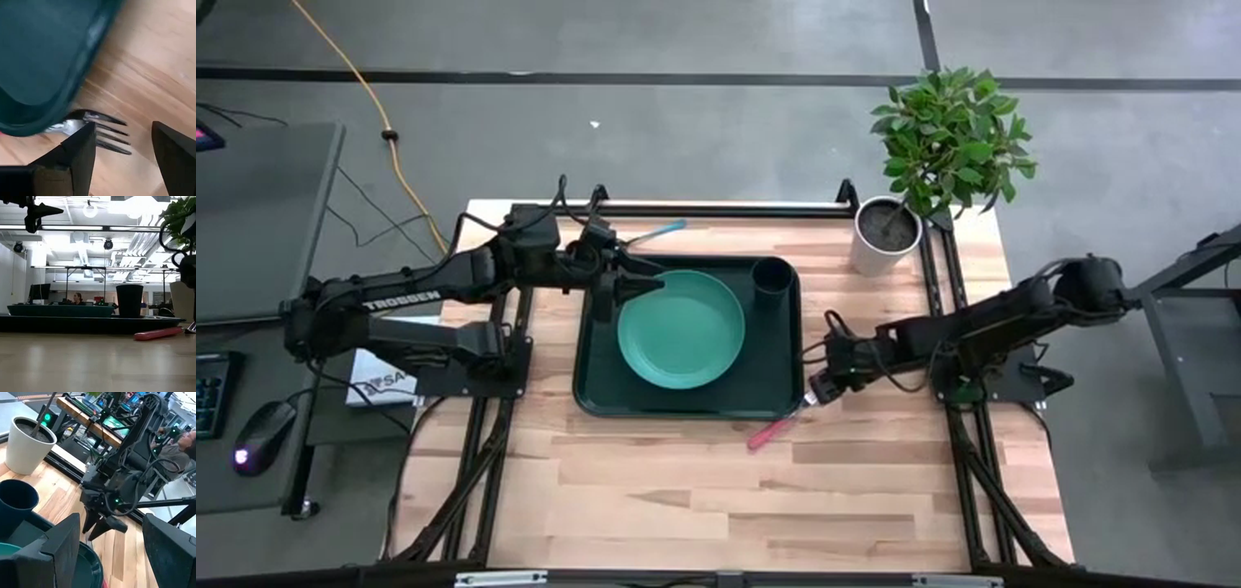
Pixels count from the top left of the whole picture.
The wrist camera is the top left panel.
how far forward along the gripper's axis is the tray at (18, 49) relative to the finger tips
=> approximately 5.8 cm
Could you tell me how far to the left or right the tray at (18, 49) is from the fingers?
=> 8.7 cm to the left
